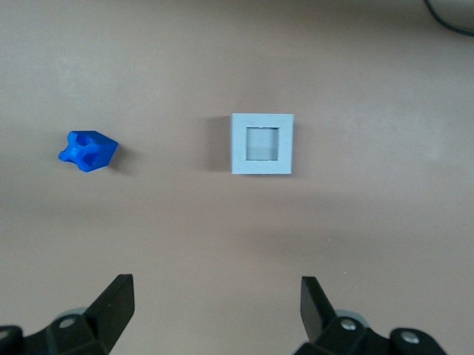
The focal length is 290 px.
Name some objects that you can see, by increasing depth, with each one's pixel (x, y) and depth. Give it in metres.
blue plastic block: [89, 150], 0.398 m
blue plastic block: [261, 143], 0.438 m

